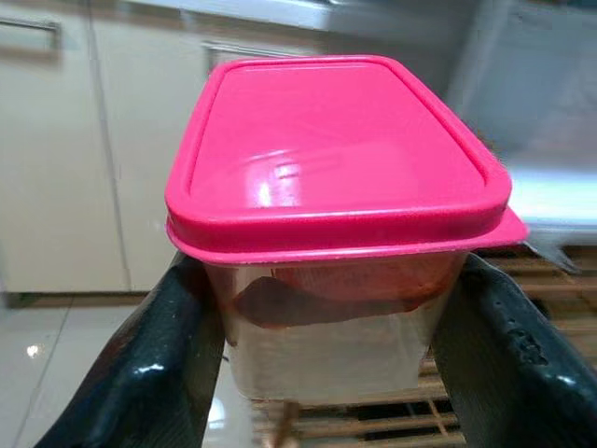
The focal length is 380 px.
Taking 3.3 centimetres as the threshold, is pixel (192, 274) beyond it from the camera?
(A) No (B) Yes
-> (B) Yes
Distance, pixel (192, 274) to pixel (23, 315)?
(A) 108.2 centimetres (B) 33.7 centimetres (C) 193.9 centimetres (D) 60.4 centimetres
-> (A) 108.2 centimetres
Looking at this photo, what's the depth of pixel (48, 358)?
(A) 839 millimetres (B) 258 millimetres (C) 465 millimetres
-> (A) 839 millimetres
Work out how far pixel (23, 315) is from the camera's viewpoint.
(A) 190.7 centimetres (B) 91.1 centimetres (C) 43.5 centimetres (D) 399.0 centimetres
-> (B) 91.1 centimetres
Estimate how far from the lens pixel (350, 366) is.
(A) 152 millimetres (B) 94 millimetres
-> (B) 94 millimetres
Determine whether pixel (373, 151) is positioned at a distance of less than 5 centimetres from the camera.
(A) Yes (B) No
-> (B) No
